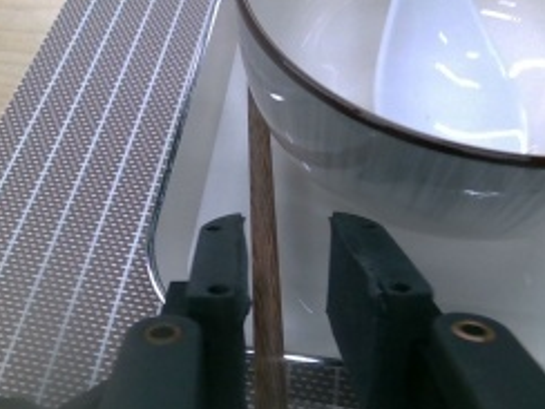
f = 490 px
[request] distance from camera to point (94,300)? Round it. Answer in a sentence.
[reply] Point (94,300) sits 0.14m from the camera.
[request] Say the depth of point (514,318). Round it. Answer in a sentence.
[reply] Point (514,318) is at a depth of 0.13m.
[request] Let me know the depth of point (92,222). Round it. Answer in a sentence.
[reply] From the lens, point (92,222) is about 0.15m away.
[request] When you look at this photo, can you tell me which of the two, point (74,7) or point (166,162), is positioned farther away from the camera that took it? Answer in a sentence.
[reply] Checking point (74,7) against point (166,162), the farther from the camera turns out to be point (74,7).
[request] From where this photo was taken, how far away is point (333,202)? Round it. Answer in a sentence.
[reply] From the viewpoint of this photo, point (333,202) is 0.15m away.
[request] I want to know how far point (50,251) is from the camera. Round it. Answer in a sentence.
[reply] In camera coordinates, point (50,251) has a depth of 0.14m.
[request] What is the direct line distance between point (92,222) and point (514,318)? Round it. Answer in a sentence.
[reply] distance from point (92,222) to point (514,318) is roughly 0.13m
